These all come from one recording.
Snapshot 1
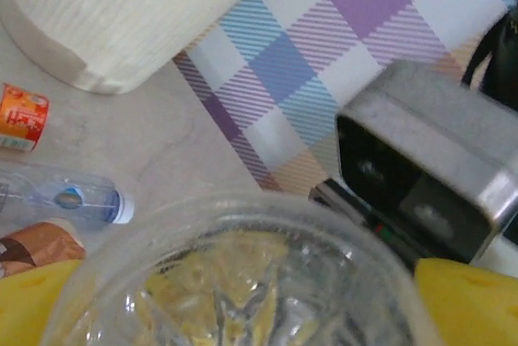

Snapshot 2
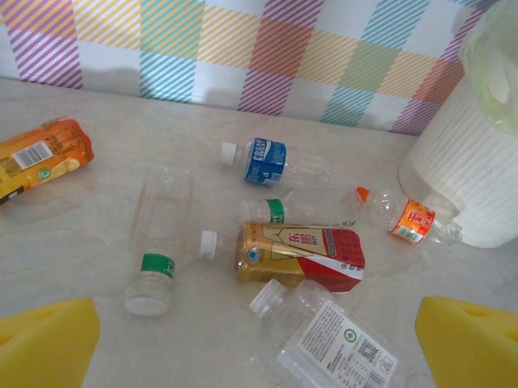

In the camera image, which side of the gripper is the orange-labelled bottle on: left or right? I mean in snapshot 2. Right
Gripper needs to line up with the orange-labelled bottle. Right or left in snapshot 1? Left
